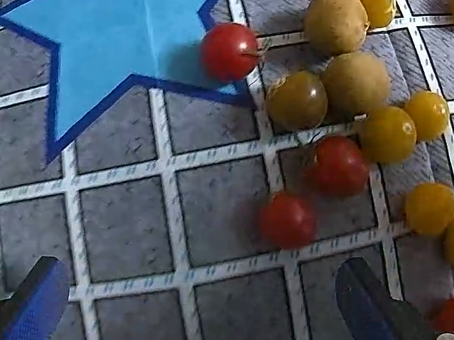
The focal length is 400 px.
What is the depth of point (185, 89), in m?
0.154
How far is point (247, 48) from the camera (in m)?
0.137
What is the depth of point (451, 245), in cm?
12.2
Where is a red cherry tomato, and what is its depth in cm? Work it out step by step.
Location: (288, 221)
Edge pixels: (259, 220), (316, 220)
Size in the image = 316 − 259 = 57 px
Real size ≈ 1.9 cm
Distance = focal length × real size / size in the image = 400 × 1.9 / 57 = 13.3 cm
